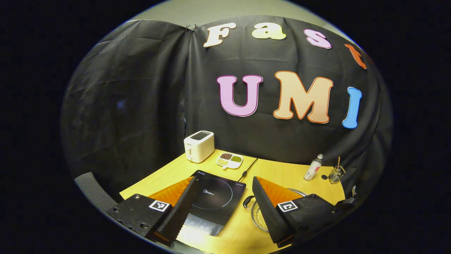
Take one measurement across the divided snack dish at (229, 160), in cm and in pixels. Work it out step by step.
Actual size: about 15.8 cm
Opposite edges: (217, 158), (241, 164)
Apparent size = sqrt((241 - 217)^2 + (164 - 158)^2) = 25 px
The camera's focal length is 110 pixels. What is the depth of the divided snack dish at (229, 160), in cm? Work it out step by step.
Distance = focal length * actual size / apparent size = 110 * 15.8 / 25 = 69.5 cm
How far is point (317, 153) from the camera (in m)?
0.53
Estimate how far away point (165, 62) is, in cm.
61.0
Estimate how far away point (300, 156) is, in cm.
59.3
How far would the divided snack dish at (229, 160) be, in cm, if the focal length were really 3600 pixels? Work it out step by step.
Distance = focal length * actual size / apparent size = 3600 * 15.8 / 25 = 2275.2 cm
